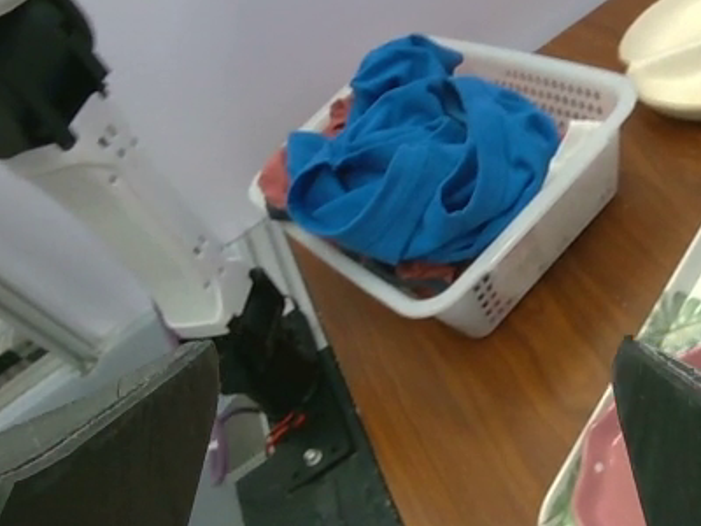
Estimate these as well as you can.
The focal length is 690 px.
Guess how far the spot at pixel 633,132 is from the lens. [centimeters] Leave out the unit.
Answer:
64.1
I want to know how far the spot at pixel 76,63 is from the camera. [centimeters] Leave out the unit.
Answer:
42.1
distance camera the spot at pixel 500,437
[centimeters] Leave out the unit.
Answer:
51.9
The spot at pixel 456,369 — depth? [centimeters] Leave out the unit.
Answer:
58.3
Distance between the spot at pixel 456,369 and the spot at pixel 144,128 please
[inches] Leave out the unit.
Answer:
17.1
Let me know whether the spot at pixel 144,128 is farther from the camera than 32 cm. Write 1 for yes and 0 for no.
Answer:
1
